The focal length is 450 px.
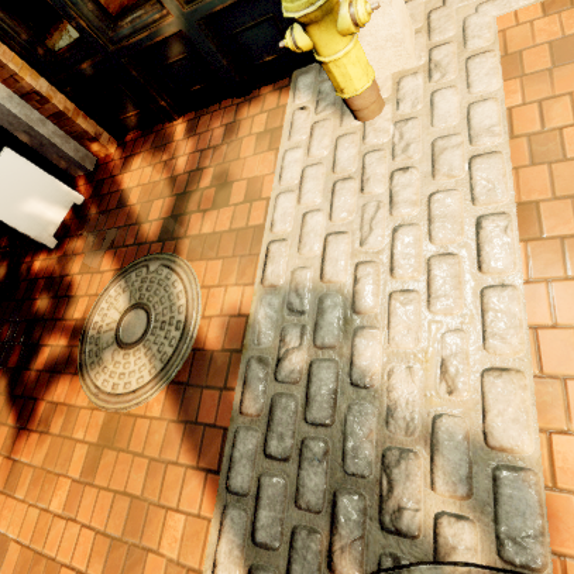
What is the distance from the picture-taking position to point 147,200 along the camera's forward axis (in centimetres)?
345

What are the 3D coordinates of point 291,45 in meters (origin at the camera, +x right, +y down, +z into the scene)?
(0.01, -1.26, 2.25)

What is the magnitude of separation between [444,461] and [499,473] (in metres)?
0.17

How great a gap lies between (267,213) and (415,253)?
3.17 ft

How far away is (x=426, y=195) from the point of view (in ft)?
7.51

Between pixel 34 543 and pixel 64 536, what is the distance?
0.82ft

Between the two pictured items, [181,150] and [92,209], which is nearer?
[181,150]

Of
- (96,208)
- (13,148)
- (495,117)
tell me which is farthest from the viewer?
(13,148)

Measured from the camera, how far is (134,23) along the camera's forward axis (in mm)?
2889

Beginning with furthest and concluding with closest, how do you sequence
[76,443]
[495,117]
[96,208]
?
[96,208], [76,443], [495,117]

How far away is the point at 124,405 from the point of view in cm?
262

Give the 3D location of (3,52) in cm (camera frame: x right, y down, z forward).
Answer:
(-221, -182, 309)

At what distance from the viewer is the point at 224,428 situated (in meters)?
2.32

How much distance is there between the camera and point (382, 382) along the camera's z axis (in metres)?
2.03

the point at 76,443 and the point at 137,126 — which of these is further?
the point at 137,126

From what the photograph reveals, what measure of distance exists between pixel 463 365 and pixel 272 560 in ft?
3.59

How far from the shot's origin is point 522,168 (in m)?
2.15

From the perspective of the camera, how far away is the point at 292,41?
2.22 m

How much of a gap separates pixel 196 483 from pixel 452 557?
1.14m

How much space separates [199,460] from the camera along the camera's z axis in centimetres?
231

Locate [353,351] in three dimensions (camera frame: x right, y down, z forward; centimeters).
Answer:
(28, 28, 214)

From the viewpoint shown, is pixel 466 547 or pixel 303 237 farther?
pixel 303 237

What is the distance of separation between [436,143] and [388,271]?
2.44ft
